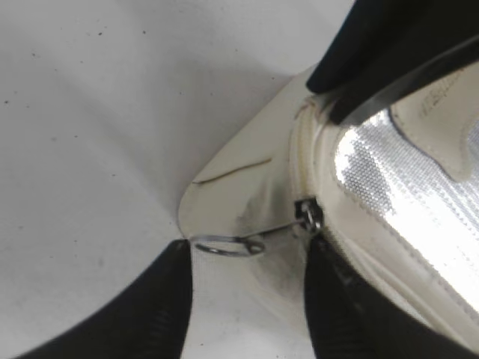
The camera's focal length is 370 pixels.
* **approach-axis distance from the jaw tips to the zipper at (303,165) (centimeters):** 1.2
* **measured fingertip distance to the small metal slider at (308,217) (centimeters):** 2.8
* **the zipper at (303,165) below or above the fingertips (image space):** above
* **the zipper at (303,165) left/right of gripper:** right
